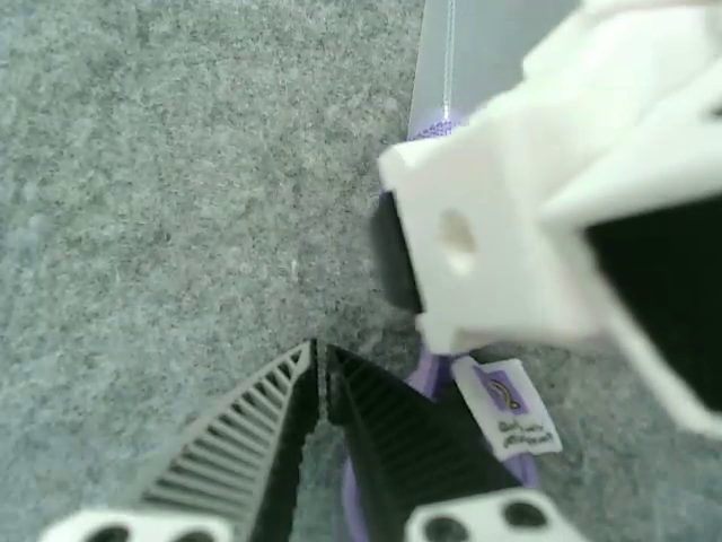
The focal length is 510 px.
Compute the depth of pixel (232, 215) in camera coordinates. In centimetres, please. 16.6 centimetres
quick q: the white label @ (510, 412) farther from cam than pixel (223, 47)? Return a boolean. False
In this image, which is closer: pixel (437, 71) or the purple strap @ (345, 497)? The purple strap @ (345, 497)
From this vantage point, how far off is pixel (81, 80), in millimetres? 170 millimetres
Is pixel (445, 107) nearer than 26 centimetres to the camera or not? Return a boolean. True
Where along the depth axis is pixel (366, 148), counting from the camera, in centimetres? 18.0 centimetres
